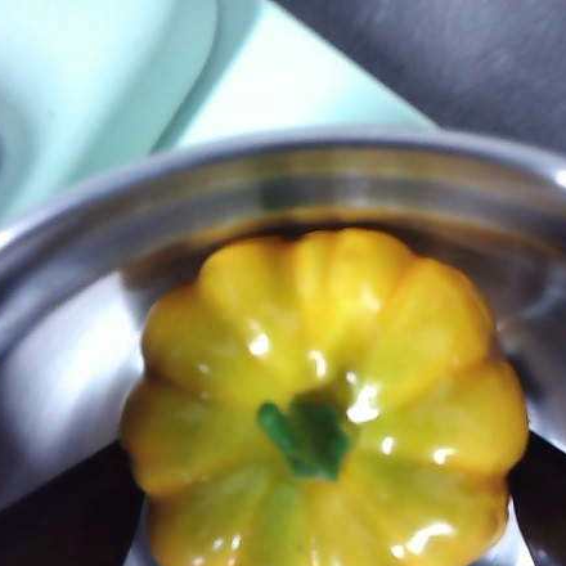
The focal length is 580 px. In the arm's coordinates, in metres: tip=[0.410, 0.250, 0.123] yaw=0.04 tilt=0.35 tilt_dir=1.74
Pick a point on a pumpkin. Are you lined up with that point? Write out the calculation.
Pumpkin: pixel (322, 426)
Spot straight below the gripper: (330, 446)
Offset right in the image ≈ 0.000 m
Offset up in the image ≈ 0.012 m
Image right, in the arm's axes = (cos(yaw), sin(yaw)) = (cos(0.04), sin(0.04)) = (0.999, 0.040)
Image up, in the arm's axes = (-sin(yaw), cos(yaw)) = (-0.040, 0.999)
Move = offset right × image right + offset up × image up = 0.000 × (0.999, 0.040) + 0.012 × (-0.040, 0.999) = (0.000, 0.012) m
Target = tip + move = (0.410, 0.250) + (0.000, 0.012) = (0.410, 0.262) m
Length of the move = √(0.000² + 0.012²) = 0.012 m
Lined up (within 0.02 m)? 0.012 < 0.02, so yes
